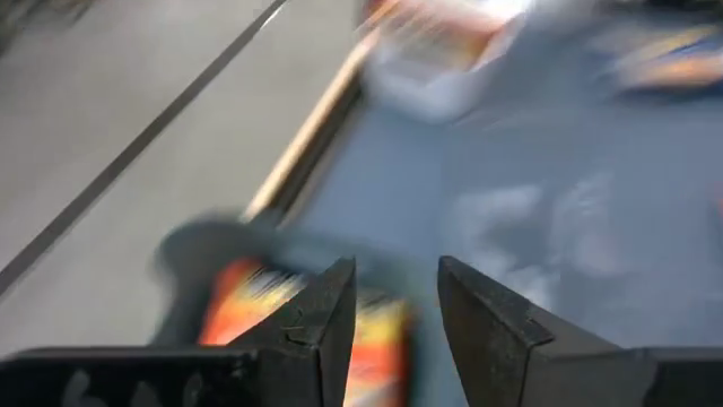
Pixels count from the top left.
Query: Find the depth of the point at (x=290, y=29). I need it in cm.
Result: 188.8 cm
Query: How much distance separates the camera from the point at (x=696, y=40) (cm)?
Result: 49.2 cm
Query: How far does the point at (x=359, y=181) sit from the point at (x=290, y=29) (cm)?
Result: 178.3 cm
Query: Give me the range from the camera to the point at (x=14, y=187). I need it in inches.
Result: 55.4 in
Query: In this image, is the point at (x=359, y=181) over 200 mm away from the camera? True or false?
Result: true
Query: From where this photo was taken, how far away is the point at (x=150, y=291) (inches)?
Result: 46.6 in
